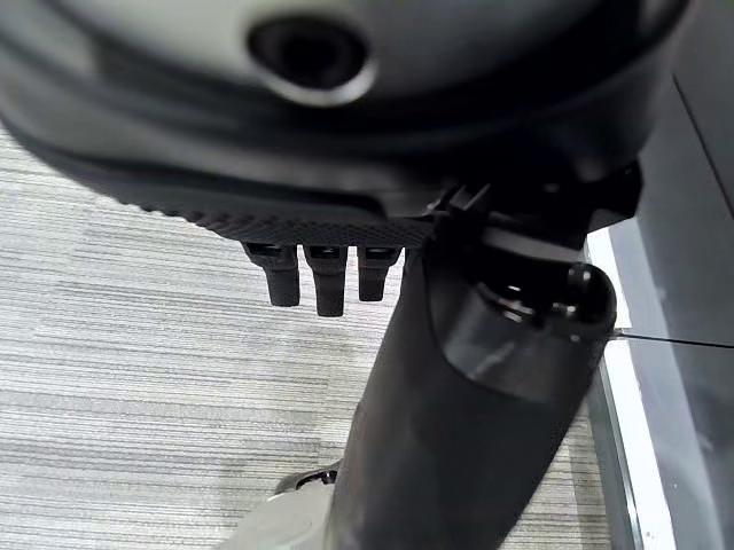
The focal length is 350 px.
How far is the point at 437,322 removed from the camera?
72mm

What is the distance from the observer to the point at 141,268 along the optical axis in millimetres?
605

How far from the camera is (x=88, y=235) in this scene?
611mm

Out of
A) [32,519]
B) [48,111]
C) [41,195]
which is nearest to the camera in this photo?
[48,111]

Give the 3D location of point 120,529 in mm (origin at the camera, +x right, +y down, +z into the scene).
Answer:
(-372, 342, 488)

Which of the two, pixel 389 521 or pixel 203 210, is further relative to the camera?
pixel 389 521

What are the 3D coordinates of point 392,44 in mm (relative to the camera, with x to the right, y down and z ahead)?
(1, -32, 45)

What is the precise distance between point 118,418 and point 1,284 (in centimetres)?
30.9

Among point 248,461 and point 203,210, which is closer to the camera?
point 203,210

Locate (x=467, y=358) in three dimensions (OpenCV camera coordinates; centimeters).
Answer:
(1.7, 1.4, 6.9)

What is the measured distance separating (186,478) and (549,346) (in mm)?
620

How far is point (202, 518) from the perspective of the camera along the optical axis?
1.657 ft

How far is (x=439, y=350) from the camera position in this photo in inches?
2.82

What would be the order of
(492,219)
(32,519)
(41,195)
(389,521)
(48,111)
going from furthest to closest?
(41,195)
(32,519)
(389,521)
(492,219)
(48,111)

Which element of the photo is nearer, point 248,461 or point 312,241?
point 312,241

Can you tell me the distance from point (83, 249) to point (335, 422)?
0.53 meters

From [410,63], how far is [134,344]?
26.40 inches

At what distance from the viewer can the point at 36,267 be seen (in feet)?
1.91

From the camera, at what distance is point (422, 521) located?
0.288 feet

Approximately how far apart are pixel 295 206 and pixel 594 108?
0.05 m

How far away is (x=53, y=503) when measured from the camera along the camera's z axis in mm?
486

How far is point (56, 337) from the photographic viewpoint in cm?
55.4
